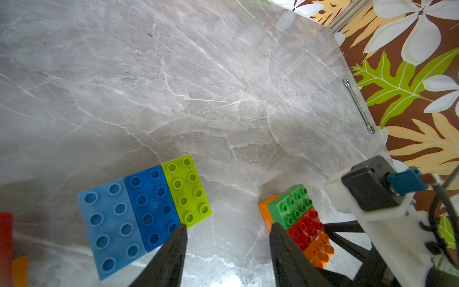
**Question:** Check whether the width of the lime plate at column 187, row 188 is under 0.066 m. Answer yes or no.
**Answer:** yes

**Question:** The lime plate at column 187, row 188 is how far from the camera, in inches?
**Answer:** about 6.4 in

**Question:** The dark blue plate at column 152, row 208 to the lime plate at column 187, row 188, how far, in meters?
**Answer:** about 0.035 m

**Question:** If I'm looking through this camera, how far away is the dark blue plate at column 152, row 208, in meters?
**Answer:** about 0.143 m

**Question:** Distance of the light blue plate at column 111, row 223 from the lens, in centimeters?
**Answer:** about 12.7 cm

